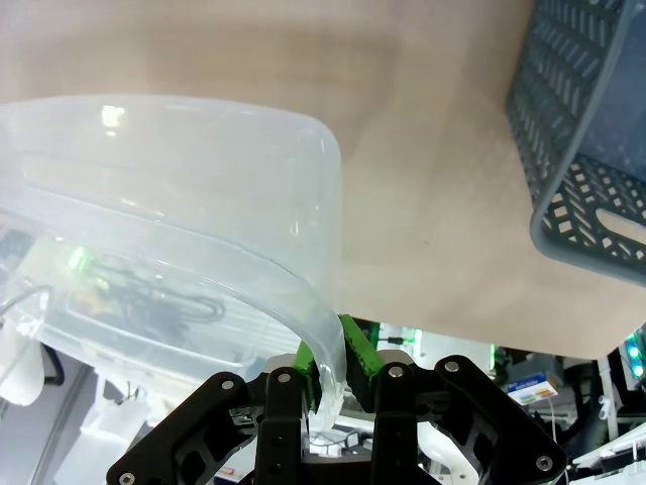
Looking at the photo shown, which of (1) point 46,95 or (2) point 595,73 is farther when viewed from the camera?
(1) point 46,95

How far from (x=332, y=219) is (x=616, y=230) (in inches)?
11.02

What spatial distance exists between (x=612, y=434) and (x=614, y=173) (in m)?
1.507

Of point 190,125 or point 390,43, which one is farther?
point 190,125

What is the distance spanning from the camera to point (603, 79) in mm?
100

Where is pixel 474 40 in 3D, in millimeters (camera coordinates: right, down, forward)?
(100, -139, 202)

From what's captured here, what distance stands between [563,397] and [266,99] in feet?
8.996

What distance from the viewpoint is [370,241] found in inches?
13.88

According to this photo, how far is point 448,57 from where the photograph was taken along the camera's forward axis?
21.5cm

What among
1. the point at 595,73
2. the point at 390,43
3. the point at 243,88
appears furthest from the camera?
the point at 243,88

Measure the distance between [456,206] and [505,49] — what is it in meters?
0.141

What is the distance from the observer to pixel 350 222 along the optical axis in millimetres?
341

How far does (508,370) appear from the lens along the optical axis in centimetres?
151.3

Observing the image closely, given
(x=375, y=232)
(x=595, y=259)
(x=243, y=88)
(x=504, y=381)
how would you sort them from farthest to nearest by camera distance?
(x=504, y=381), (x=375, y=232), (x=243, y=88), (x=595, y=259)

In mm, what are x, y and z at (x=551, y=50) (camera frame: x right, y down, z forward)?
(123, -108, 150)

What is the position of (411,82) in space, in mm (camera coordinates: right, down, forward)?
(61, -118, 235)

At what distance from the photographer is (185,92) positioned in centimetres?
27.0

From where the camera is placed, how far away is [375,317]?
44.1 centimetres

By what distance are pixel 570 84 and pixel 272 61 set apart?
0.198 metres

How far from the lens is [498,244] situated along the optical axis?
1.054 feet

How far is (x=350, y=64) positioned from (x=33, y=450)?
3.791 metres

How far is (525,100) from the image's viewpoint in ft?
0.616

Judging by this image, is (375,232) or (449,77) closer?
(449,77)
